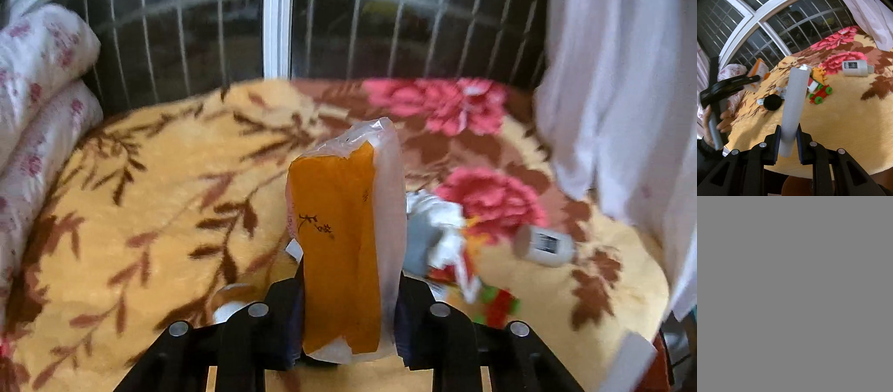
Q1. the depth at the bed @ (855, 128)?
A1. I'd say 0.120 meters.

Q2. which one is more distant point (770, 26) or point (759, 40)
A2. Point (759, 40) is deeper.

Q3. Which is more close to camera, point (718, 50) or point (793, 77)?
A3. The closer one is point (793, 77).

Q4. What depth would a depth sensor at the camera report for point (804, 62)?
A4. Around 0.486 meters.

